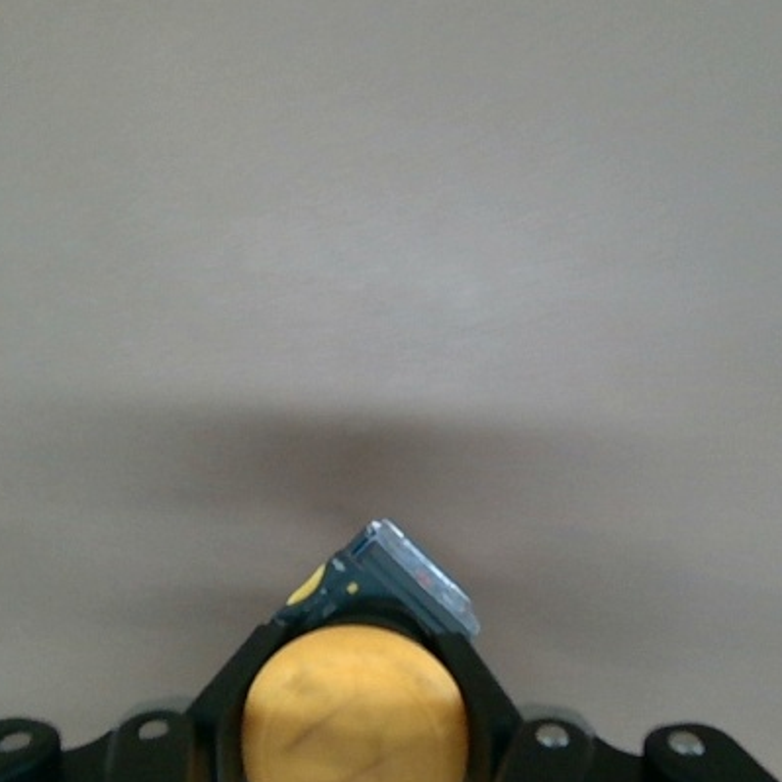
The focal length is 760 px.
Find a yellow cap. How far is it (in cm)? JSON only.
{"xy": [353, 720], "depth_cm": 12.2}
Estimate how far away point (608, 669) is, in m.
0.25
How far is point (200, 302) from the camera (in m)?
0.24
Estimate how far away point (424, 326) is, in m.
0.25
